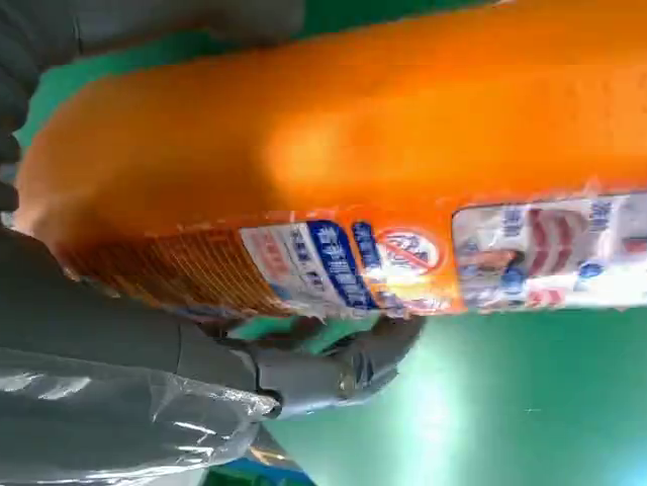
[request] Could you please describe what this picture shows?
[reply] A dark grey robotic hand, partly covered in clear plastic, is next to a large orange container with a printed label, above a shiny green surface.
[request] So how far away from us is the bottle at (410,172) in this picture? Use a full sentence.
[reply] The bottle at (410,172) has a depth from the camera of 3.7 in.
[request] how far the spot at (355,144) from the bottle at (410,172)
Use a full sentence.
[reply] The actual distance between the spot at (355,144) and the bottle at (410,172) is close to 0.5 in.
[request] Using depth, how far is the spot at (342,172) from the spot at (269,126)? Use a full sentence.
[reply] The actual distance between the spot at (342,172) and the spot at (269,126) is close to 0.8 in.
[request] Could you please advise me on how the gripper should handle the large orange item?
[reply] Grip it firmly but gently around its body, without squeezing hard enough to dent it.
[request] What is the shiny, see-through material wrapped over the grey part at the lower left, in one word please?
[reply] Plastic
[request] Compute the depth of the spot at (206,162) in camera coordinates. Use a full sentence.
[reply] The picture puts the spot at (206,162) at a depth of 4.2 in.
